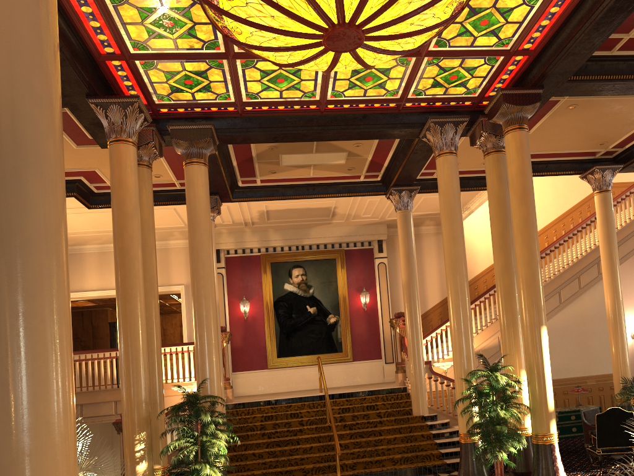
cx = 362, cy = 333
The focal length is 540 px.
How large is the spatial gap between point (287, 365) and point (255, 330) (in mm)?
1415

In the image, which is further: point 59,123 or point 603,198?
point 603,198

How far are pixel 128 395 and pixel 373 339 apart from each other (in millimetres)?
10131

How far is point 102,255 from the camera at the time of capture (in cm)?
1581

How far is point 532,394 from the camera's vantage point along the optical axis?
25.4ft

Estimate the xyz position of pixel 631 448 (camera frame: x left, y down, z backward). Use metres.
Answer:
(-4.38, 1.83, -8.63)

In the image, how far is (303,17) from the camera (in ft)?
17.8

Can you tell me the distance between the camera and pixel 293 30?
221 inches

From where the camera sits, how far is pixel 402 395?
40.3 ft

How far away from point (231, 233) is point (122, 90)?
833cm

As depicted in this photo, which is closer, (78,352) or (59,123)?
(59,123)

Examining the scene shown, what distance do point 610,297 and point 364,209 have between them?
657cm

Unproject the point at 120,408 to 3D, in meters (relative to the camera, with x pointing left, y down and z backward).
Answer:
(5.30, 1.65, -12.00)

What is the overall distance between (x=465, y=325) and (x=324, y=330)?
8285mm

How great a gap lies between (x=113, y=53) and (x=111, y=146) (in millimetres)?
1128

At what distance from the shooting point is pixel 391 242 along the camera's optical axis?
17.0 meters

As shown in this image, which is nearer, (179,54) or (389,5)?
(389,5)

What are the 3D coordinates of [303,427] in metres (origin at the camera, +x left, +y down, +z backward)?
(1.12, 1.94, -11.11)

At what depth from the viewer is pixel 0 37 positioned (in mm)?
2404

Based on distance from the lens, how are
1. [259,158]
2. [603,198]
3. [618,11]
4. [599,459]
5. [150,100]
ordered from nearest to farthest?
[618,11], [150,100], [599,459], [259,158], [603,198]

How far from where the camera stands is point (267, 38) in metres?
5.84

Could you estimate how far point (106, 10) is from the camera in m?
5.79

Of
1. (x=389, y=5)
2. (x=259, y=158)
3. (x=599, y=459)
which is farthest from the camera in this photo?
(x=259, y=158)
